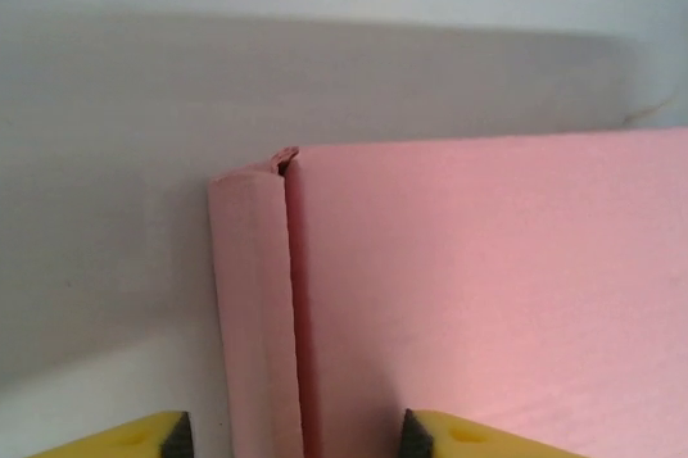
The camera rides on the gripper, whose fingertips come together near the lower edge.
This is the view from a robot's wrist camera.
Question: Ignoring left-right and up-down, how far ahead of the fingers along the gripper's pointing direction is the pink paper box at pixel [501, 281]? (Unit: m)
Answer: 0.019 meters

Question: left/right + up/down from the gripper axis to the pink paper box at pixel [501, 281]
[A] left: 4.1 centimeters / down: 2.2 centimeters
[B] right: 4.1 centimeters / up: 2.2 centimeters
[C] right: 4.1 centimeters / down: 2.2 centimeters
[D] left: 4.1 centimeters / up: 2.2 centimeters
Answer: [B] right: 4.1 centimeters / up: 2.2 centimeters

